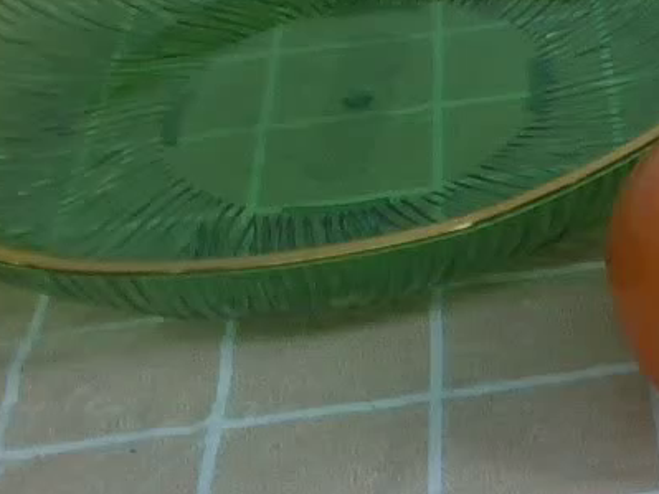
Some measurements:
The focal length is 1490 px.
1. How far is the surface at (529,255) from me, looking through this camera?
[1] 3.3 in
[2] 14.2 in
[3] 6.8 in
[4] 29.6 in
2
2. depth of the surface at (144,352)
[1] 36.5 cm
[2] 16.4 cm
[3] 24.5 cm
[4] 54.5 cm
1
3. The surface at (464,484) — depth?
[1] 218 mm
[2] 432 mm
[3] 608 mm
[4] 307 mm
4
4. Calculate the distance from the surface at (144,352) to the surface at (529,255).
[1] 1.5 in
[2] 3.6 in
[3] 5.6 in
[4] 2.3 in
2
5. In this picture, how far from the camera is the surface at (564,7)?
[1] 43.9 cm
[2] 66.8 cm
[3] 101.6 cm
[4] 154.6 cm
1
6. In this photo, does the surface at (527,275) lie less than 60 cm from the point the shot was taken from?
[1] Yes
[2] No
1
